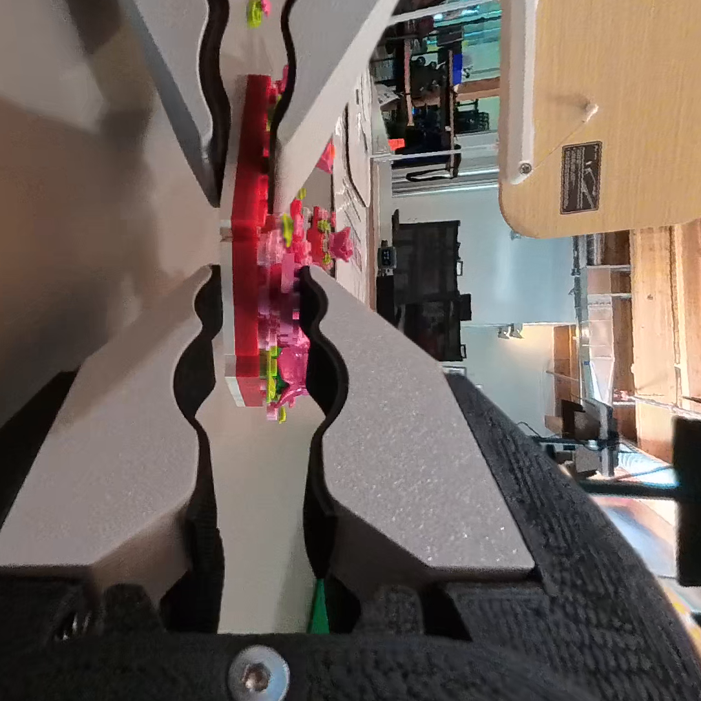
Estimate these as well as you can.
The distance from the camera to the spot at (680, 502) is 0.616 m.
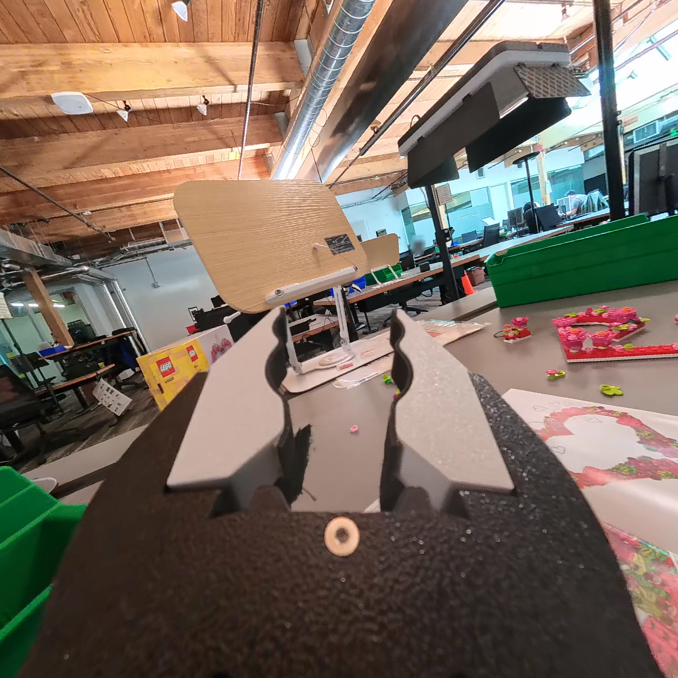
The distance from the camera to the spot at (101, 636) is 0.039 m.
